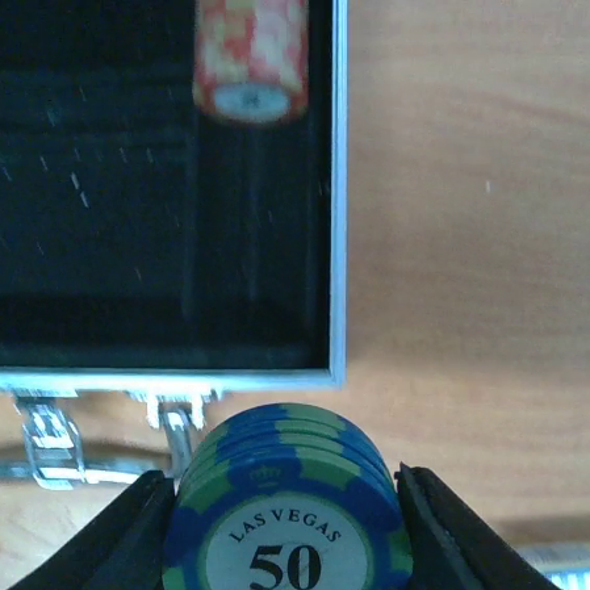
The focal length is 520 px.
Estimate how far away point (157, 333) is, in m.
0.178
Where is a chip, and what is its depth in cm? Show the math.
Pixel: (288, 538)
Opposite edges: (171, 517), (401, 517)
Span in pixels = 401 - 171 = 230 px
True span ≈ 3.5 cm
Depth = focal length * true span / span in pixels = 520 * 3.5 / 230 = 7.9 cm
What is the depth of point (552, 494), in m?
0.188
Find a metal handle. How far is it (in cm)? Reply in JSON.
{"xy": [58, 463], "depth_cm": 18.7}
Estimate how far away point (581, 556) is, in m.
0.175
